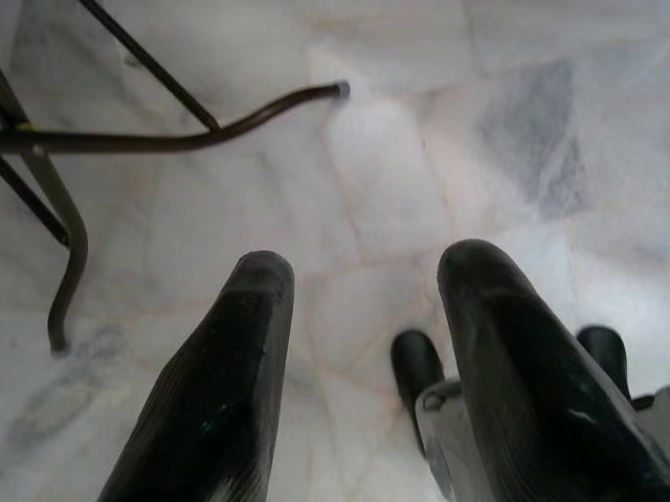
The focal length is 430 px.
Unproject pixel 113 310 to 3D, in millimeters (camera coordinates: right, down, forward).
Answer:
(-363, 97, 673)

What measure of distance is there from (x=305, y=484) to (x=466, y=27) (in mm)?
758

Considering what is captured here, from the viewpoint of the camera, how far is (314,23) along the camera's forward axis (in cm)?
70.1

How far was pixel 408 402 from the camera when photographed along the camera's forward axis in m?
0.615

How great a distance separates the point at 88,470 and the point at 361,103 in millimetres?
721

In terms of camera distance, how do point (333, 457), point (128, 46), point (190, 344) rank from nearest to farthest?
point (190, 344) < point (333, 457) < point (128, 46)

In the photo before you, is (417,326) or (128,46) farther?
(128,46)

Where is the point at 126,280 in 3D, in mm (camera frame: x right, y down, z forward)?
(-345, 50, 678)

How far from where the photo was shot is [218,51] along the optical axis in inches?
28.99

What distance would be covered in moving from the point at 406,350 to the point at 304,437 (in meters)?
0.203

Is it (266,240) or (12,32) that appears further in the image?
(12,32)

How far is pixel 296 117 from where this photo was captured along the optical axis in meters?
0.685

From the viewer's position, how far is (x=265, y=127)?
689mm

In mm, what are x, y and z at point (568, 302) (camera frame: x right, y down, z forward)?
(347, 80, 632)

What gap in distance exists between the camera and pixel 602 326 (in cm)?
62.0

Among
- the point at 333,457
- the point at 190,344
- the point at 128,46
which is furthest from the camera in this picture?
the point at 128,46

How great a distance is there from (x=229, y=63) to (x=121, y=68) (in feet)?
0.768

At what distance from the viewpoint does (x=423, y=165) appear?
2.179 ft

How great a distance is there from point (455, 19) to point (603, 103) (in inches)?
10.54

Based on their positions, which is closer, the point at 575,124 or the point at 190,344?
the point at 190,344

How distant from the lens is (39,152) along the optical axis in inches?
14.89

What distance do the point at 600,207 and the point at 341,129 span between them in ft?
1.375

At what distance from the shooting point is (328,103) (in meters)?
0.683
